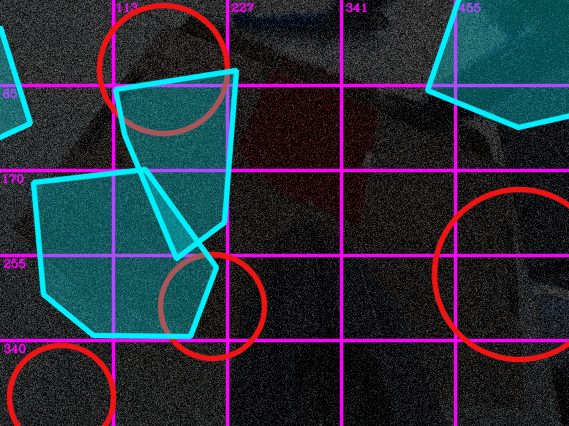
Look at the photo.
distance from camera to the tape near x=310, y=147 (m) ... 0.119
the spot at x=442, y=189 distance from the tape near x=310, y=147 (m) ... 0.050
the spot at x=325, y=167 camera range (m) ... 0.118
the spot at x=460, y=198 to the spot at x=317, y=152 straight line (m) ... 0.055
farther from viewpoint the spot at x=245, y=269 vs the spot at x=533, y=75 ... spot at x=533, y=75
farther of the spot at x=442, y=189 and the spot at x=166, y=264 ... spot at x=442, y=189
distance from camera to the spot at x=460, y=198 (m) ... 0.126
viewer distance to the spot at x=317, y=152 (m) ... 0.119
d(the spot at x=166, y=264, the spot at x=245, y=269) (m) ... 0.021
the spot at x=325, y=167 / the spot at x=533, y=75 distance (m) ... 0.085
